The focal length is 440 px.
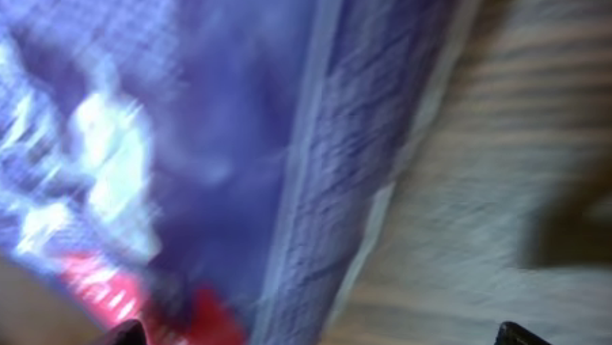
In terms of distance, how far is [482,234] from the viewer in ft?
0.351

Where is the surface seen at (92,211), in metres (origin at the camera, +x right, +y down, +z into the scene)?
(-0.035, 0.006, 0.074)

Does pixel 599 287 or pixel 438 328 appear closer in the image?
pixel 599 287

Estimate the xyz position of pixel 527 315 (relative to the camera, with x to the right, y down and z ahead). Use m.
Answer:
(0.057, 0.037, 0.111)

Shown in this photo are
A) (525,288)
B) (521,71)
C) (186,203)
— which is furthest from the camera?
(525,288)

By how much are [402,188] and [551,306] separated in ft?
0.154

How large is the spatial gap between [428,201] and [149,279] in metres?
0.068

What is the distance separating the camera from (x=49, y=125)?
2.71 inches

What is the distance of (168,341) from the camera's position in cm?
8.9

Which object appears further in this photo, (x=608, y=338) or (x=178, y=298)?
(x=608, y=338)

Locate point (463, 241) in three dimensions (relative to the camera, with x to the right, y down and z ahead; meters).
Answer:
(0.040, 0.017, 0.111)

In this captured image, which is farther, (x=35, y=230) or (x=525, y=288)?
(x=525, y=288)

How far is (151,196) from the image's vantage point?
0.066m

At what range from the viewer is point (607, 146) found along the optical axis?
0.085 meters

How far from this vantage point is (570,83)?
0.273ft

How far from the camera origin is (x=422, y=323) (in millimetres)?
130

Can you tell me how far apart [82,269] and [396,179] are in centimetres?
7.4

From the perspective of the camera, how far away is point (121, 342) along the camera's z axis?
0.084 m

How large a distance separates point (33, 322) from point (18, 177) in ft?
0.976

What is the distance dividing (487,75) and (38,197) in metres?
0.089

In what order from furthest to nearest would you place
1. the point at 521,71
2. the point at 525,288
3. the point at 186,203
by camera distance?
the point at 525,288
the point at 521,71
the point at 186,203

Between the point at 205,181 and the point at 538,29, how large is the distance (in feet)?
0.222

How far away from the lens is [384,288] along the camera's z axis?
0.431 ft
